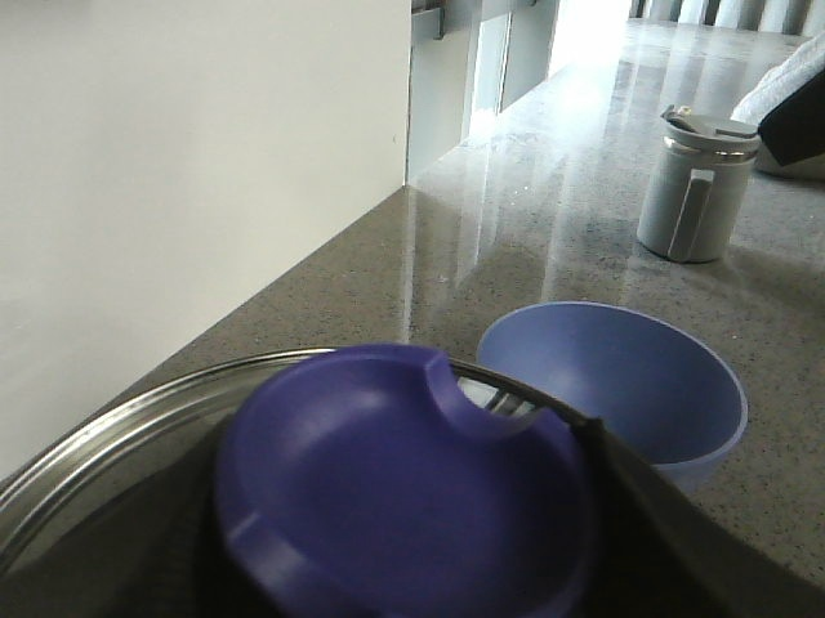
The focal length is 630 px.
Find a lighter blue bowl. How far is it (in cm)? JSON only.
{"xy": [663, 392], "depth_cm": 42.0}
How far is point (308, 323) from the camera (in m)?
0.500
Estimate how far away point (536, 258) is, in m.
0.623
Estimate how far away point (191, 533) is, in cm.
7.8
